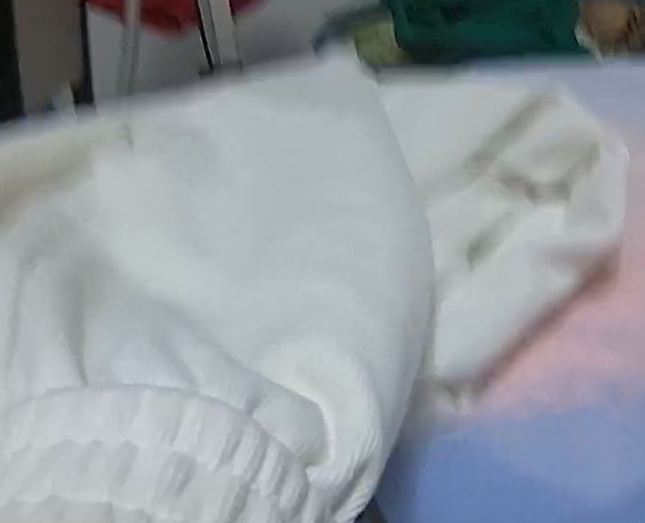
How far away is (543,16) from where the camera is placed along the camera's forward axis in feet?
4.171

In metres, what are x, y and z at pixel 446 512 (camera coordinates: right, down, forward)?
(0.040, 0.080, 0.220)

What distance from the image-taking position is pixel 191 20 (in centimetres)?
129.2

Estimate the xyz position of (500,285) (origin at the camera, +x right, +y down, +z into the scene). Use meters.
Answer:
(0.074, 0.009, 0.295)

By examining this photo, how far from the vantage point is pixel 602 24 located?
1.405m

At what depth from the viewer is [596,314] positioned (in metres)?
0.309

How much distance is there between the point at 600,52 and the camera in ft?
4.241

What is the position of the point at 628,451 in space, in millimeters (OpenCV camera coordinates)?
(109, 65, 232)

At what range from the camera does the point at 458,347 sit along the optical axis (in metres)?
0.272

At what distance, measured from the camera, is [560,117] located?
13.32 inches

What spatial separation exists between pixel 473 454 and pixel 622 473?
0.175 ft

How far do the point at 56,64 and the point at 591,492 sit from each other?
1103mm

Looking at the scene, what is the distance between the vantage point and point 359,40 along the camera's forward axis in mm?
1427

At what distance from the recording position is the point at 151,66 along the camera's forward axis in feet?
5.276
